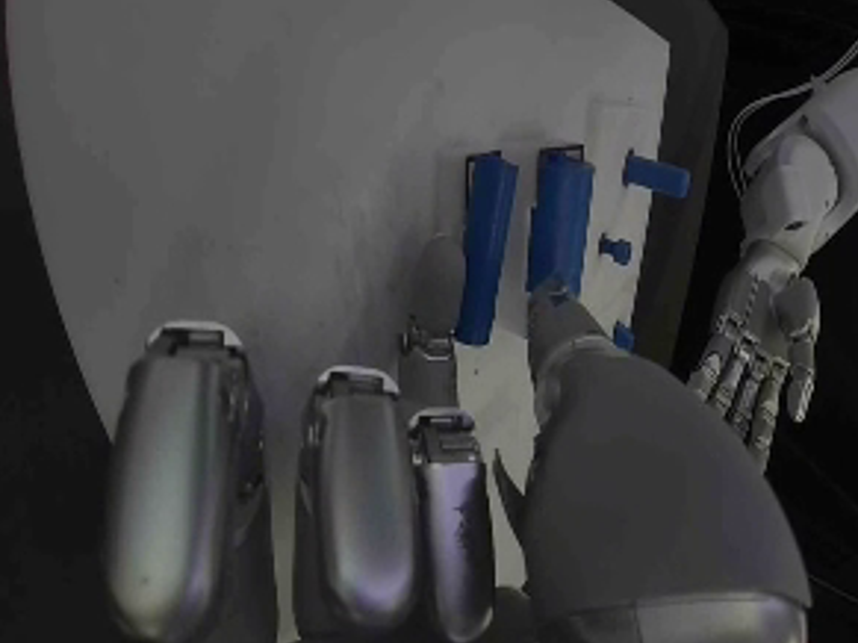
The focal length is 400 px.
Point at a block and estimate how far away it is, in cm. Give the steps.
Pixel: (558, 231)
Edges: (530, 220), (589, 226)
Size in the image = √((589 - 530)² + (226 - 220)²) = 59 px
Real size ≈ 2.5 cm
Depth = focal length · real size / size in the image = 400 · 2.5 / 59 = 16.9 cm
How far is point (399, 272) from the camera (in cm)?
13.3
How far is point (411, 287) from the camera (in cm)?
13.9
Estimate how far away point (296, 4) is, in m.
0.08
